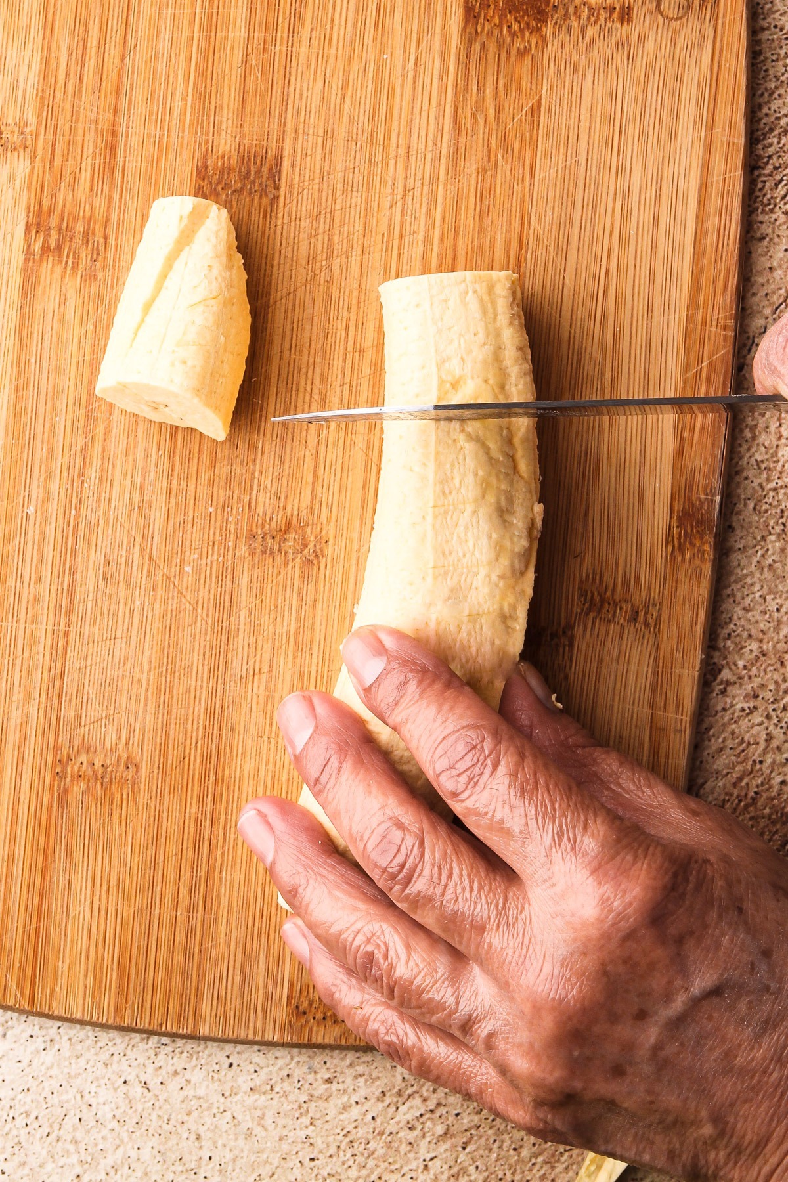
In the real world, how wide is the pale yellow plantain flesh @ 452,493, in millimeters? Tell me briefly.
Probably around 41 millimeters.
In the real world, how wide is the cut plantain piece @ 181,320, in millimeters? Tell me briefly.
Probably around 36 millimeters.
Where along the depth axis is the cut plantain piece @ 181,320, counting from the camera, in millimeters? Tell me briefly.
About 392 millimeters.
Between the cut plantain piece @ 181,320 and the pale yellow plantain flesh @ 452,493, how far is it, in millimeters? Tell me briefly.
Just about 88 millimeters.
Before I go further, how long is the cut plantain piece @ 181,320, in millimeters? Tell me briefly.
Somewhere around 62 millimeters.
